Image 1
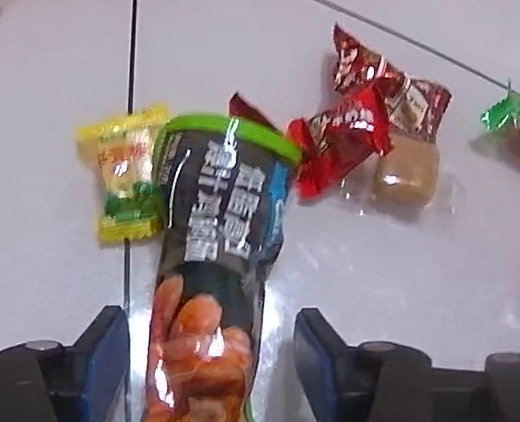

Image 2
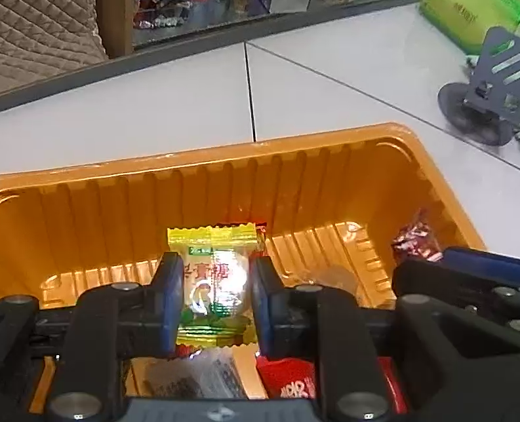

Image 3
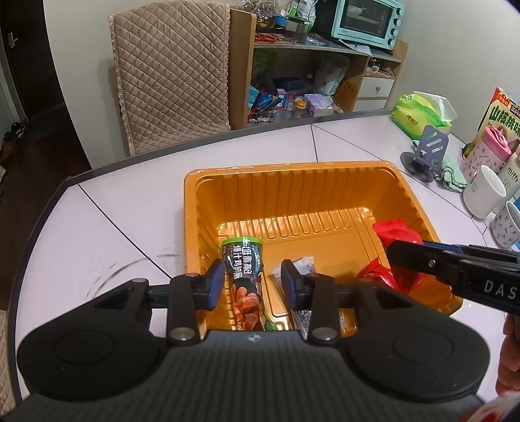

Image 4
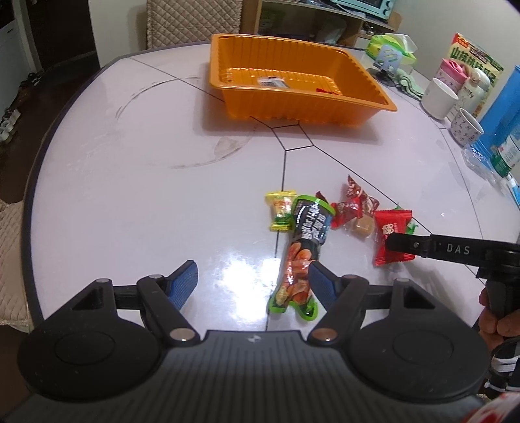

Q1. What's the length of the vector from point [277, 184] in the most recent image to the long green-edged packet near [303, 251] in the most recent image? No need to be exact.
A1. The 3D distance between point [277, 184] in the most recent image and the long green-edged packet near [303, 251] in the most recent image comes to 0.10m.

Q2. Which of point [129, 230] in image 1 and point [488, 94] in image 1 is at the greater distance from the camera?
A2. Of the two, point [129, 230] in image 1 and point [488, 94] in image 1, the farther is point [488, 94] in image 1.

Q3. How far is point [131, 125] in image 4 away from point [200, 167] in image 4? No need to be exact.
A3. Taking depth into account, point [131, 125] in image 4 and point [200, 167] in image 4 are 0.13m apart.

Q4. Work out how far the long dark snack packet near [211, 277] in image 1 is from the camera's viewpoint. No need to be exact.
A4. Looking through the camera, the long dark snack packet near [211, 277] in image 1 is about 0.16m away.

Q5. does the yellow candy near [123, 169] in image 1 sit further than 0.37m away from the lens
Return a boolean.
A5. false

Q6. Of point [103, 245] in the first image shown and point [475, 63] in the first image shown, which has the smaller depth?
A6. The nearer to the camera, of point [103, 245] in the first image shown and point [475, 63] in the first image shown, is point [103, 245] in the first image shown.

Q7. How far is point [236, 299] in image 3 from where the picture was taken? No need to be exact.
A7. From where the picture was taken, point [236, 299] in image 3 is about 0.22m away.

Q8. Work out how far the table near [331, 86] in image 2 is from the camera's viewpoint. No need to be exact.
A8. The camera is separated from the table near [331, 86] in image 2 by 0.44m.

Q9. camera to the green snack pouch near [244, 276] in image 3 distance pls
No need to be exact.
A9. The depth of the green snack pouch near [244, 276] in image 3 is 0.23m.

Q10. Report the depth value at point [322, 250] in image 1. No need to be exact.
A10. Point [322, 250] in image 1 has a depth from the camera of 0.20m.

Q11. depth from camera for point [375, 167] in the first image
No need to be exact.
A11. Seen from the camera, point [375, 167] in the first image lies at a depth of 0.20m.

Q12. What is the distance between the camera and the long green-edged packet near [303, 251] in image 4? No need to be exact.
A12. Measured from the camera, the long green-edged packet near [303, 251] in image 4 is 0.20m away.

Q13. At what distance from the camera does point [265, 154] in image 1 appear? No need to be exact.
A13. The distance from the camera to point [265, 154] in image 1 is 0.18m.

